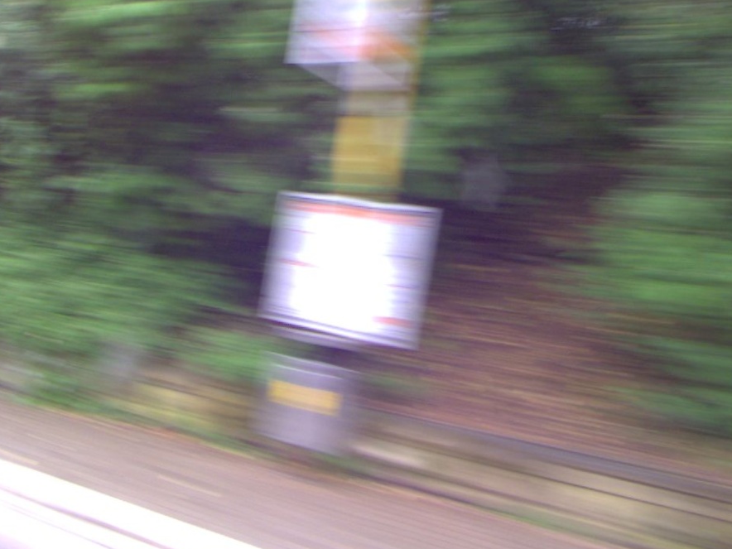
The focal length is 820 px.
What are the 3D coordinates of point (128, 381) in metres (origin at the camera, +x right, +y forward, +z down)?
(-1.98, 6.68, 0.86)

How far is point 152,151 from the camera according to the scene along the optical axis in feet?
25.9

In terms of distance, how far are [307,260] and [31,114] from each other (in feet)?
18.4

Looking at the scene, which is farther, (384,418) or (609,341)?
(609,341)

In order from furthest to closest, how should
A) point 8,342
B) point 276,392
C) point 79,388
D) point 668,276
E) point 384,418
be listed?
point 8,342
point 79,388
point 276,392
point 384,418
point 668,276

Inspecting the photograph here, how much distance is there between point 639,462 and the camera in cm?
492

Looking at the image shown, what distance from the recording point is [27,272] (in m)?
7.76

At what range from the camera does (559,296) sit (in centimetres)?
706

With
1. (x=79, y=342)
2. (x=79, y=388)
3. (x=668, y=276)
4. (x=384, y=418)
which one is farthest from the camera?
(x=79, y=388)

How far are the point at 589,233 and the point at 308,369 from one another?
3101 mm

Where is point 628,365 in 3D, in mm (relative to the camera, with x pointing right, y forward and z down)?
(1861, 5961, 627)

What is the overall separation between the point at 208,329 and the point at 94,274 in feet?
4.39

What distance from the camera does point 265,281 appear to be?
294 inches

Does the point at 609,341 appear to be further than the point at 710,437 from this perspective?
Yes

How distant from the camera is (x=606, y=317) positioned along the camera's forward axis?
607 centimetres

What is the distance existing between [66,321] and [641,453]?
477 cm

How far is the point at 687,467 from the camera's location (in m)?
4.97

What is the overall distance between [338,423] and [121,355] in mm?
2240

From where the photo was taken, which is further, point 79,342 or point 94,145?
point 94,145

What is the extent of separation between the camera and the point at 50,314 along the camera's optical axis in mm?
6972

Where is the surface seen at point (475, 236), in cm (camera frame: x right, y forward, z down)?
(103, 789, -35)

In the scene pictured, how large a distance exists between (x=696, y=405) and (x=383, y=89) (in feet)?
9.07

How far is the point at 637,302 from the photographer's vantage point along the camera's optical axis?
5737mm
